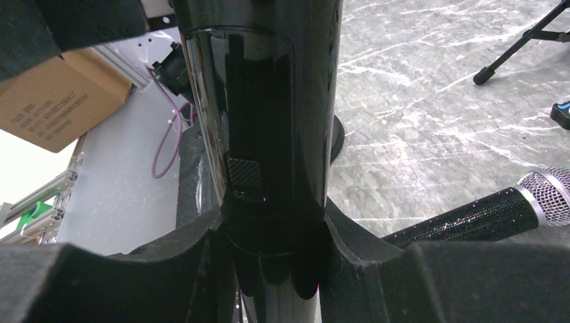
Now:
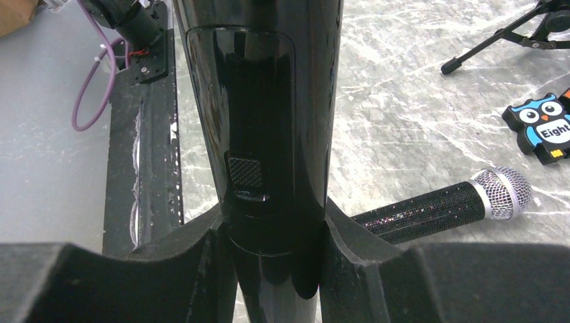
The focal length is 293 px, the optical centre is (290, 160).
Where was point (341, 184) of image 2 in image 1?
[381, 205]
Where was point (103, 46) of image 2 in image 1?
[174, 111]
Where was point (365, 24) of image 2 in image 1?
[393, 53]
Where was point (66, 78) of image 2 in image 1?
[148, 140]
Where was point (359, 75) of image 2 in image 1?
[391, 99]
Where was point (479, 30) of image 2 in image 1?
[511, 36]
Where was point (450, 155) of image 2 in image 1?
[495, 163]
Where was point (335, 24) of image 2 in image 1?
on the gripper
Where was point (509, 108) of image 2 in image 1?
[555, 106]
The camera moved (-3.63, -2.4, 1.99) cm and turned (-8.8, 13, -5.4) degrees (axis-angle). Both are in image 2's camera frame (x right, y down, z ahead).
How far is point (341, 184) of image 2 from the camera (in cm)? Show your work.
Match in image 1: (381, 205)
Lens distortion: small
Corrected for the turn = (381, 205) rotated by (8.8, -13, 5.4) degrees = (309, 163)
Disparity in x = 309 - 341 = -32 px
Pixels from centre = 309 - 290 = 19 px
Depth = (focal length * move right - pixels from centre * move ahead) / disparity = (293 * (-3.63) - 19 * 1.99) / (-32) = (-1063.59 - 37.81) / (-32) = -1101.4 / (-32) = 34.4 cm
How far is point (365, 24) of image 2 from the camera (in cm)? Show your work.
Match in image 1: (393, 53)
Lens distortion: small
Corrected for the turn = (393, 53) rotated by (8.8, -13, 5.4) degrees = (339, 14)
Disparity in x = 339 - 365 = -26 px
Pixels from centre = 339 - 290 = 49 px
Depth = (focal length * move right - pixels from centre * move ahead) / disparity = (293 * (-3.63) - 49 * 1.99) / (-26) = (-1063.59 - 97.51) / (-26) = -1161.1 / (-26) = 44.7 cm
